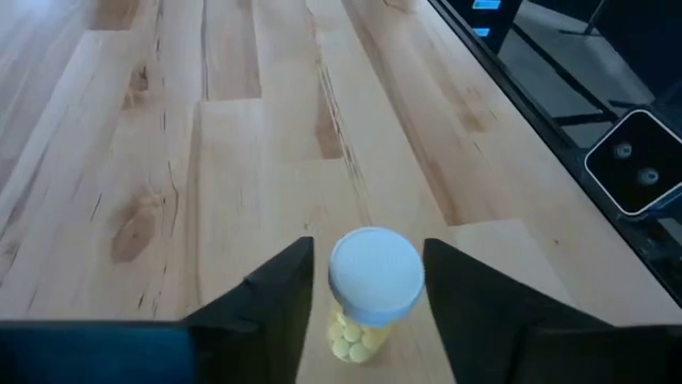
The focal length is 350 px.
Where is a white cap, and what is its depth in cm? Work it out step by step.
Pixel: (375, 262)
Endpoints: (376, 227), (376, 325)
Size in the image = 325 − 227 = 98 px
True size ≈ 2.7 cm
Distance = focal length × true size ÷ size in the image = 350 × 2.7 ÷ 98 = 9.6 cm
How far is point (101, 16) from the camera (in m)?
0.293
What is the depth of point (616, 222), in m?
0.189
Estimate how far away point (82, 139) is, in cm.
20.1
